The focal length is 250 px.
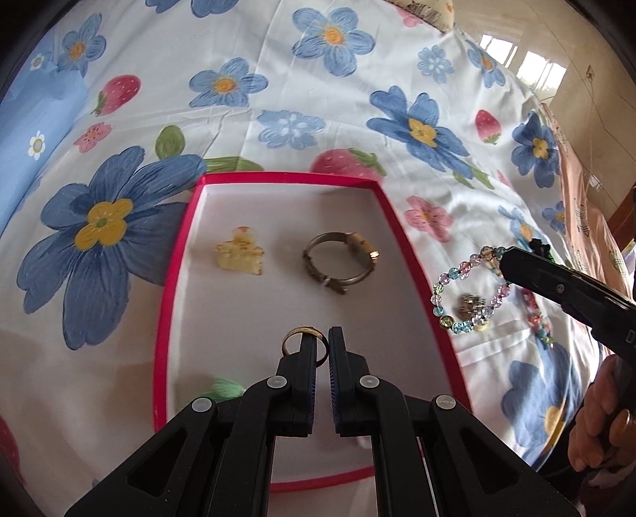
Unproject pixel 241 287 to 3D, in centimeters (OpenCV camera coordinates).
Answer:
(-6.9, 1.3, 20.1)

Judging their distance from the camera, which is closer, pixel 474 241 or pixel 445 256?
pixel 445 256

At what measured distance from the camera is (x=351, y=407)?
7.3 centimetres

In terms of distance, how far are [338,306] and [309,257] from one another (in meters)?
0.053

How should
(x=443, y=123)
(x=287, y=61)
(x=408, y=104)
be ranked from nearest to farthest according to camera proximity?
(x=287, y=61)
(x=408, y=104)
(x=443, y=123)

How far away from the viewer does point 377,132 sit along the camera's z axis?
41.0 cm

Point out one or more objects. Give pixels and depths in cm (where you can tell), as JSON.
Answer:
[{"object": "metal bracelet", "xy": [340, 263]}, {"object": "yellow clip", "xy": [239, 257], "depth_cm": 19.5}, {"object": "gold ring", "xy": [296, 338]}, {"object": "red-rimmed white tray", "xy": [181, 255], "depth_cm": 18.7}]

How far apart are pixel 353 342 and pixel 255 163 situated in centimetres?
26.6

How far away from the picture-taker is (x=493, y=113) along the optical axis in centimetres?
48.2

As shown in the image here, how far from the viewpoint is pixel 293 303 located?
0.203 m

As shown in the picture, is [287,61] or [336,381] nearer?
[336,381]

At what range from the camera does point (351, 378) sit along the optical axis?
8.5 centimetres

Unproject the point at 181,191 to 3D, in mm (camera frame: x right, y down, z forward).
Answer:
(-161, -92, 237)

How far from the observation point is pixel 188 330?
0.555 ft

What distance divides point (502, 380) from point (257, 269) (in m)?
0.263

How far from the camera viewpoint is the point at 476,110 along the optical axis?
1.576 ft

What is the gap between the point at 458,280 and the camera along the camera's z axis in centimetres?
25.6

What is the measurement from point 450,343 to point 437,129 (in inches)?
21.02
